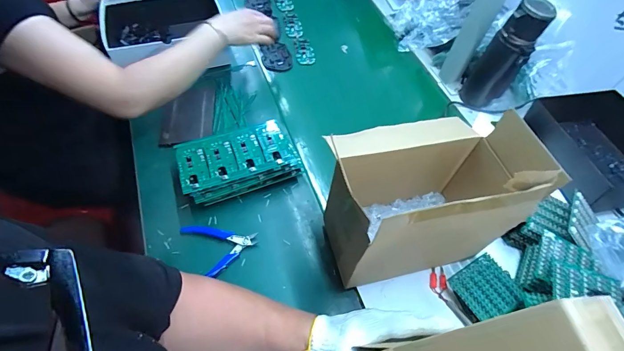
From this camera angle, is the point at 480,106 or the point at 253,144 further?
the point at 480,106

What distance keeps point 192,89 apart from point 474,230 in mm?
609

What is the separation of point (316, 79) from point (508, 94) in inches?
17.51

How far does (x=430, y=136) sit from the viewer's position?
1.622ft

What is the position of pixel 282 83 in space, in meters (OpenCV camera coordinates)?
(-0.073, -0.230, 0.853)

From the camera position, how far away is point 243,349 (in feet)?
1.438

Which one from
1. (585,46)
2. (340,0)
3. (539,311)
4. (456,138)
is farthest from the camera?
(340,0)

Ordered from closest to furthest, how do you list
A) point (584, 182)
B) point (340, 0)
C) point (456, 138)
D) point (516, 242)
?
point (456, 138), point (516, 242), point (584, 182), point (340, 0)

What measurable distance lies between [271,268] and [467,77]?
24.62 inches

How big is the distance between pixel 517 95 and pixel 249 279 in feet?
2.312

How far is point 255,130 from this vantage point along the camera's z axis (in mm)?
618

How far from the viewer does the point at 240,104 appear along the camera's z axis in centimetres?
71.0

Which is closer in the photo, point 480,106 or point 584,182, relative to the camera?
point 584,182

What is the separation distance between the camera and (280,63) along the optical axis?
81.2 centimetres

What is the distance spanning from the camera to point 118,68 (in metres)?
0.547

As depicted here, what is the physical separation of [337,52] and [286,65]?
14.4cm

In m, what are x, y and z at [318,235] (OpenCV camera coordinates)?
(0.011, 0.102, 0.582)

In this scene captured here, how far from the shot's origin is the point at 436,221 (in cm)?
38.2

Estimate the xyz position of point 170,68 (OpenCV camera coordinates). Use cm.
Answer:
(-23.6, -17.7, 56.7)

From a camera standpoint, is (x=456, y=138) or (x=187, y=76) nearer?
(x=456, y=138)

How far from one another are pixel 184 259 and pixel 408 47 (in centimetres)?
68.5

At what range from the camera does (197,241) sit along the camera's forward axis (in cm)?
55.9

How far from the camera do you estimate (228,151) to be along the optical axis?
1.946ft
